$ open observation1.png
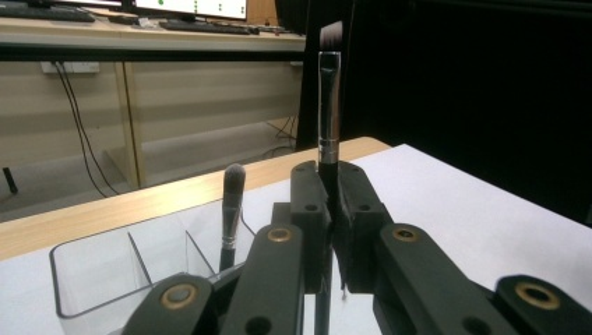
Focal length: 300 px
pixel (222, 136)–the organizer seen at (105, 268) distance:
1.959m
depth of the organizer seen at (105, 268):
0.201m
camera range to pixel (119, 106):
1.277m
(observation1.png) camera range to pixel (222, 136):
2.102m
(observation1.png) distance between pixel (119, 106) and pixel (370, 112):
1.114m
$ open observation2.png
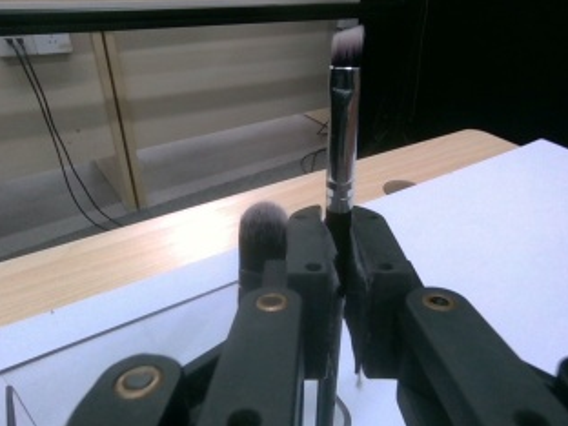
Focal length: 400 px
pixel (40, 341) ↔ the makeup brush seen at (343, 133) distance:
0.234m
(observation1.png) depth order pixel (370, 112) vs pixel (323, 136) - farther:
pixel (370, 112)
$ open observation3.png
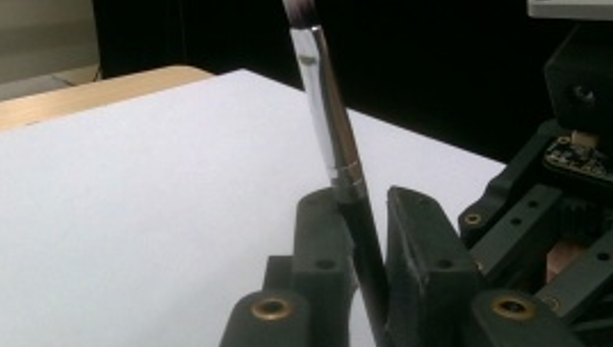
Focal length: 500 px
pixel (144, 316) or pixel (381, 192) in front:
pixel (144, 316)
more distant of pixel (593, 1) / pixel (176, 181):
pixel (176, 181)
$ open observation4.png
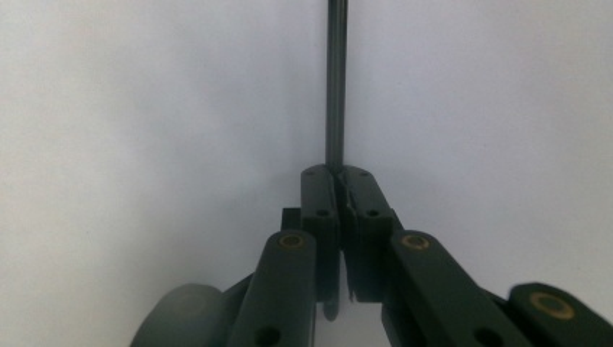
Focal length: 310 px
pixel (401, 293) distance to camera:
0.066m
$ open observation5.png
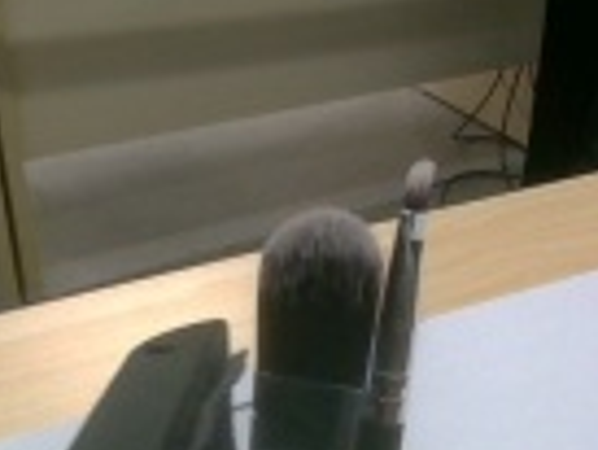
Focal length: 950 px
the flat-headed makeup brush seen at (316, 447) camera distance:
0.124m
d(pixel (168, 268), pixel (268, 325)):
1.515m
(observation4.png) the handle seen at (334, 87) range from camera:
0.106m
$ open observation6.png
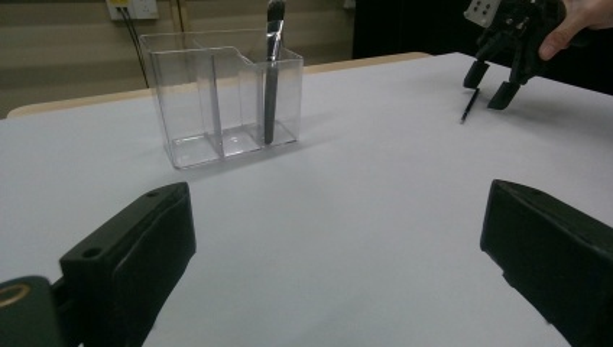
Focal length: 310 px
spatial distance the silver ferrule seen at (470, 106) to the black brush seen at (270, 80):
0.301m
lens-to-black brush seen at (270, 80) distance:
0.273m
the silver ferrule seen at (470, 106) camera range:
0.429m
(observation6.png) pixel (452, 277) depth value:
0.198m
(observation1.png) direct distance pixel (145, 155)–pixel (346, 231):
1.859m
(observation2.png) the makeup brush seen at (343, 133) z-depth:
0.087m
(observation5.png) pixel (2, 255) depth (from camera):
1.487m
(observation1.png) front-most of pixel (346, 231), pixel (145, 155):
pixel (346, 231)
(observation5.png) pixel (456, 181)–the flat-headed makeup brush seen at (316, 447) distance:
1.883m
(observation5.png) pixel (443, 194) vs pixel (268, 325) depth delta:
1.799m
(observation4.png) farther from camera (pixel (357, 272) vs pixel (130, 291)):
pixel (130, 291)
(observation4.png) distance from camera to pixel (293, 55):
0.106m
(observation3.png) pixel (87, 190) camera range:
0.338m
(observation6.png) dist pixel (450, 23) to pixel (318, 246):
1.335m
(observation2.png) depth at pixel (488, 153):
0.530m
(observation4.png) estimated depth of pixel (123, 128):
0.111m
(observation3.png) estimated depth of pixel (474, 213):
0.171m
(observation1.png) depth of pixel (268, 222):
0.388m
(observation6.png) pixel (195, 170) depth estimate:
0.276m
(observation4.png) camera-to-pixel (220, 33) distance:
0.105m
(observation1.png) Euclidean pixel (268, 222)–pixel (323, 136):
0.310m
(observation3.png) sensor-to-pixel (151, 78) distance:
0.606m
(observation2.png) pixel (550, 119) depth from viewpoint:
0.977m
